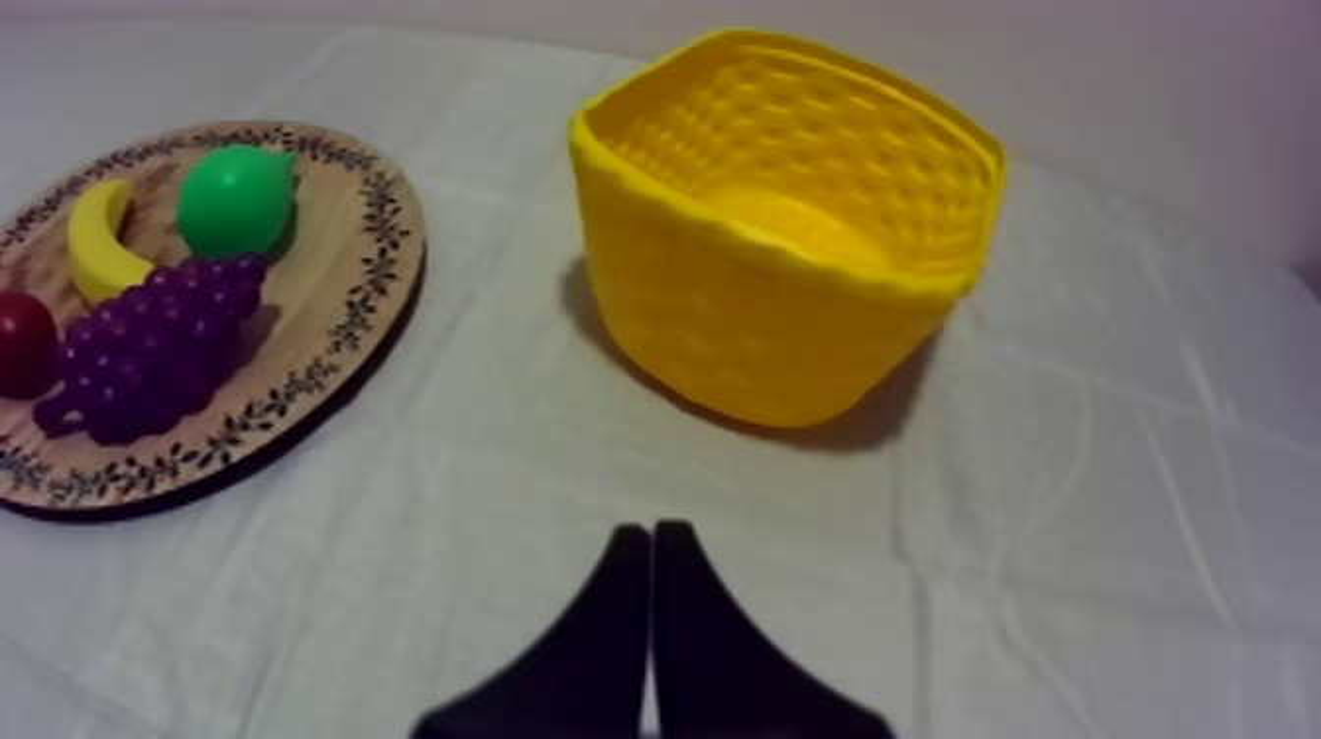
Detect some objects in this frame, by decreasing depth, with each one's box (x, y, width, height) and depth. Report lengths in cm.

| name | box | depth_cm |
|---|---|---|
| yellow basket | [570, 29, 435, 397] | 46.0 |
| round wooden tray | [0, 122, 425, 391] | 36.0 |
| green toy fruit | [177, 145, 118, 112] | 33.1 |
| yellow banana | [67, 179, 86, 126] | 29.8 |
| purple grape bunch | [33, 256, 234, 188] | 25.8 |

